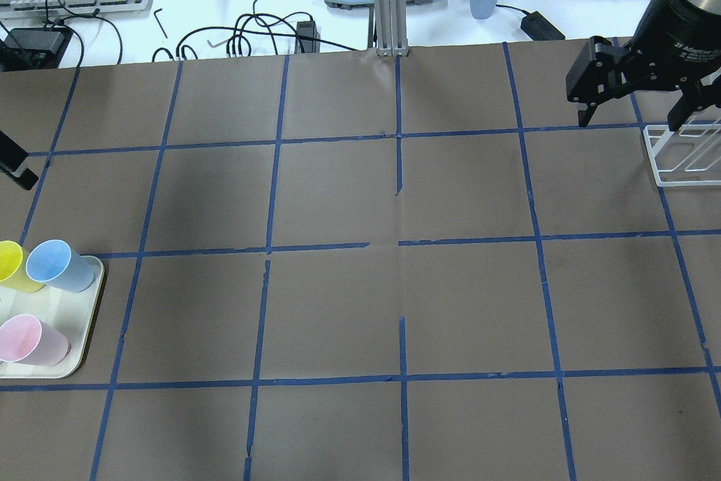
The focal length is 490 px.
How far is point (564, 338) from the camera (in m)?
0.798
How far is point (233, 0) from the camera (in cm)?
128.9
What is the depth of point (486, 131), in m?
0.974
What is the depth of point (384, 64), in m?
1.053
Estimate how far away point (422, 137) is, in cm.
98.1
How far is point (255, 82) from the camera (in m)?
1.066
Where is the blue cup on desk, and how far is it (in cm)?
(480, 9), 118.3 cm
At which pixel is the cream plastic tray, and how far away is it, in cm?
(10, 370), 82.1 cm
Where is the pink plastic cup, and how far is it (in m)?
(21, 339), 0.804 m
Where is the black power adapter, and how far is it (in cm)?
(534, 25), 116.4 cm
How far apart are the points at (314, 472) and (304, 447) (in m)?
0.038
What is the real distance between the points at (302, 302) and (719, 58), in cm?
66.6
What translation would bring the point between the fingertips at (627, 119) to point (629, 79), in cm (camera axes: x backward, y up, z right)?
7.5, 1.6, -3.5
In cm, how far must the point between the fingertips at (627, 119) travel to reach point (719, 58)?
13.5
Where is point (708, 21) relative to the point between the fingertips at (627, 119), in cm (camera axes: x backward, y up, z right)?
16.6, 2.5, -2.3
